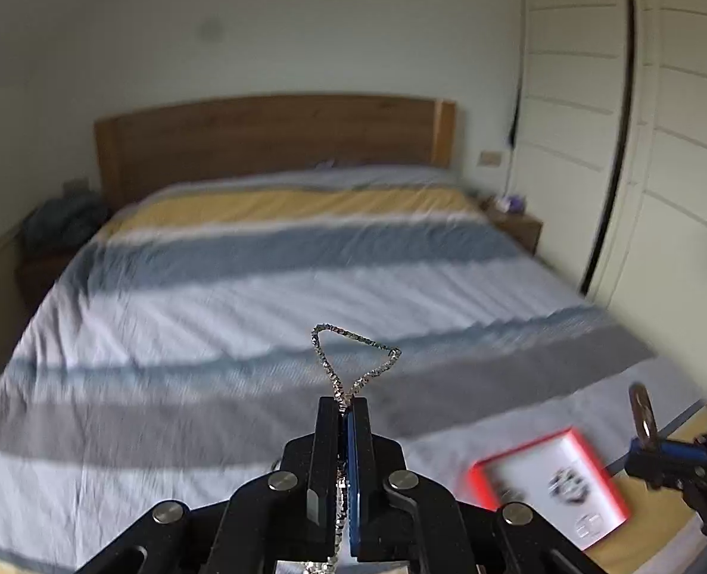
- point 584,157 depth from viewpoint: 60.2 inches
- point 561,172 camera distance: 67.3 inches
- point 285,302 z distance from camera: 34.4 inches
- depth to point 271,124: 63.6 inches
- closer to camera (point 567,362 vs point 142,476): point 142,476
- estimated depth of point 577,381: 26.0 inches
